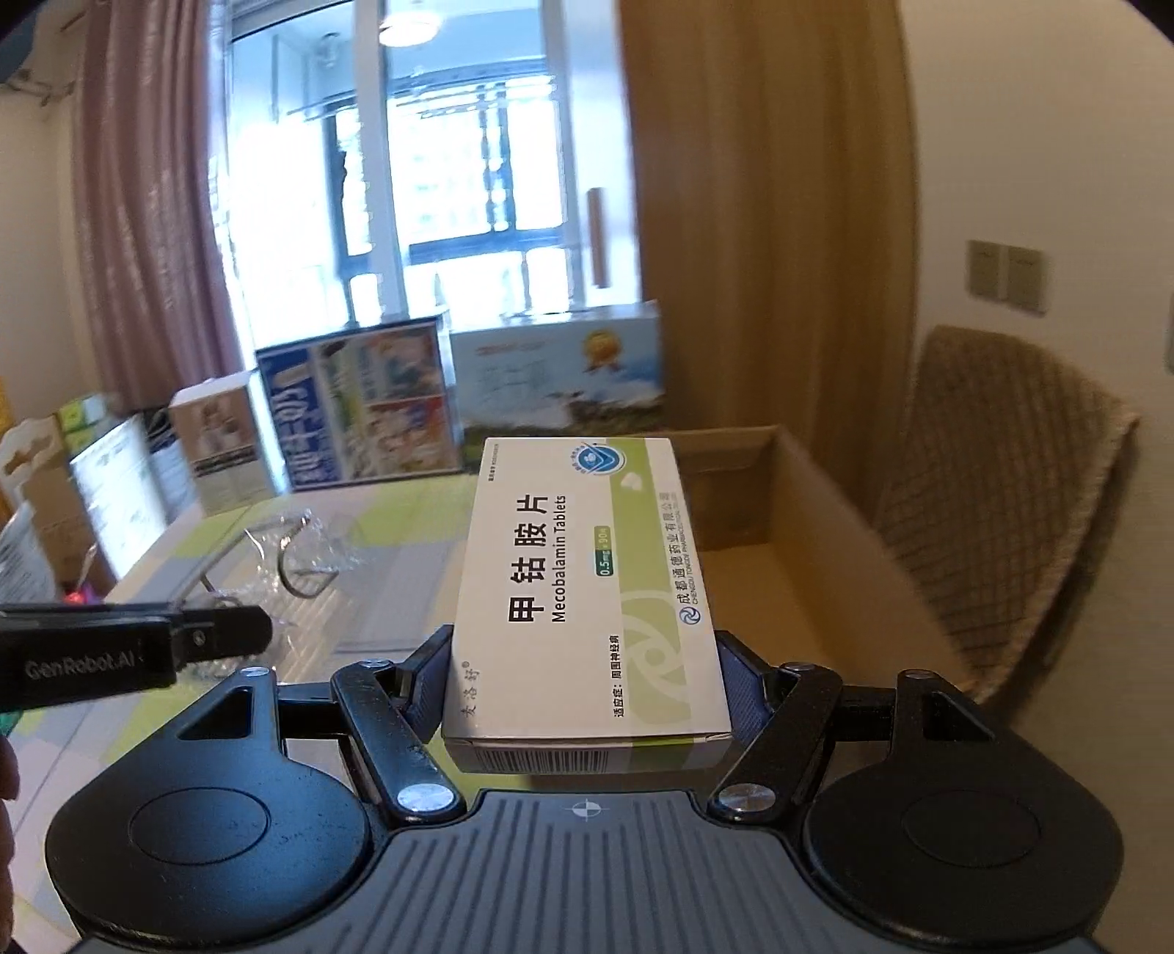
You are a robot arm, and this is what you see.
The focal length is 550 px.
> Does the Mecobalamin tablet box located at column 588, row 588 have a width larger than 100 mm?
No
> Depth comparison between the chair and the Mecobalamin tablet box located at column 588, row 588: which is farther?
The chair
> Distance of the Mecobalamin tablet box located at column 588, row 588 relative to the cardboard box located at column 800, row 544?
363 mm
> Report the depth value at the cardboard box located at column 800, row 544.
449 mm
